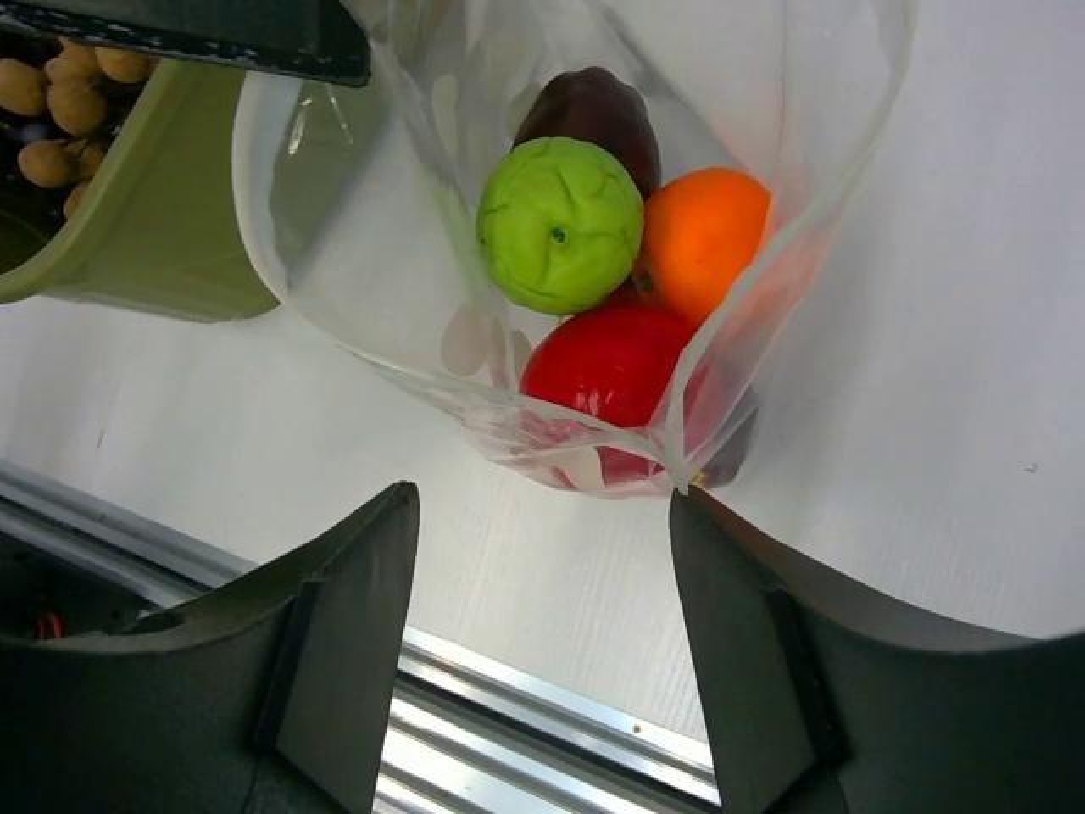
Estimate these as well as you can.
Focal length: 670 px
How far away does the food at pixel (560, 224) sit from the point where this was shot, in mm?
About 235 mm.
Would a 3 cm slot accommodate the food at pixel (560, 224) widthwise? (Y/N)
N.
